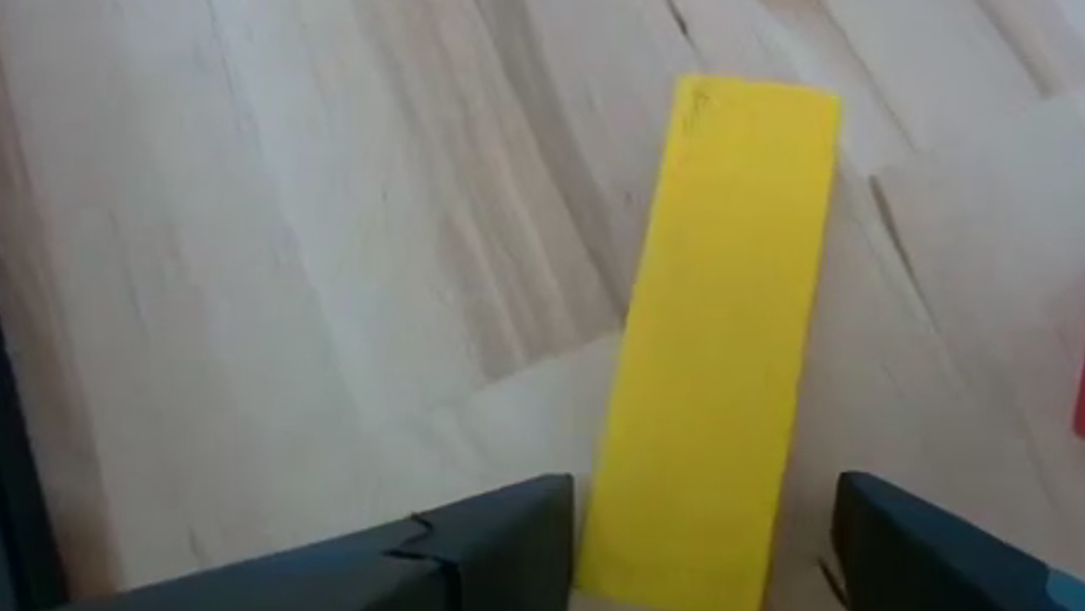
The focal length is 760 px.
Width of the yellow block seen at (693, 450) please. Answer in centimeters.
About 2.3 centimeters
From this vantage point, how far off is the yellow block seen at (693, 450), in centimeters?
About 9.4 centimeters
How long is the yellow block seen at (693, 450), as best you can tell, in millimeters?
About 70 millimeters
